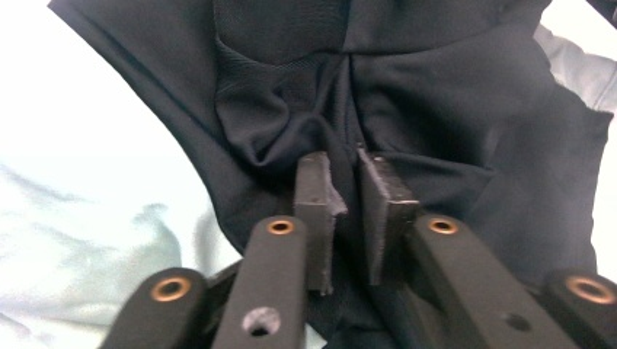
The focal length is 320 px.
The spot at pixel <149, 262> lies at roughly 93 millimeters from the camera.
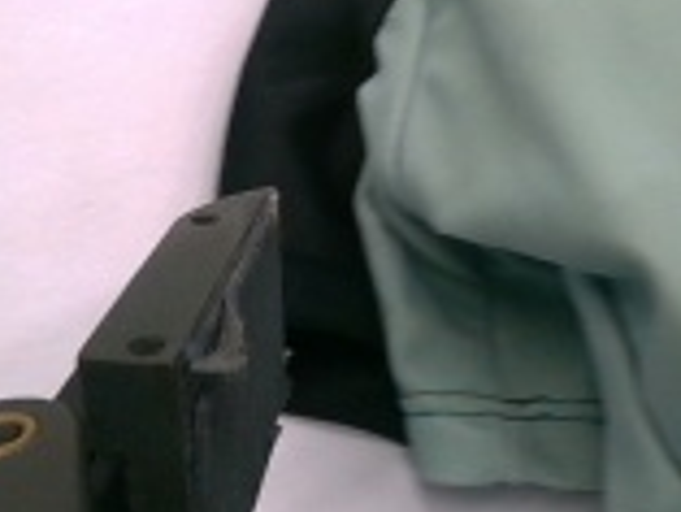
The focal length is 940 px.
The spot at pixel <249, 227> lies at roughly 94 millimeters from the camera.
